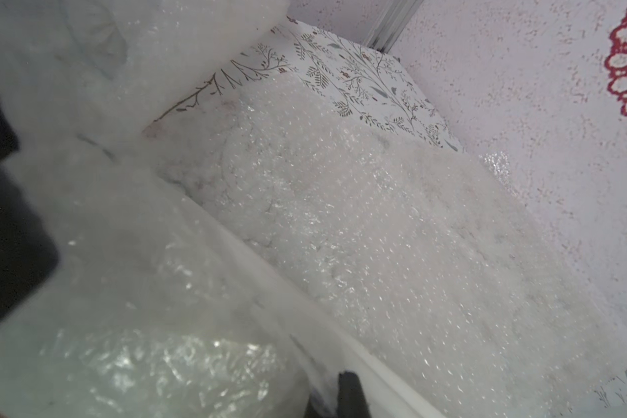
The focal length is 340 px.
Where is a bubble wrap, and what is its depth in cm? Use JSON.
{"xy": [389, 224], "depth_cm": 31.2}
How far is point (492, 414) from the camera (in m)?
0.244
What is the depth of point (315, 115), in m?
0.356
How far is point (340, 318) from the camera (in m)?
0.223
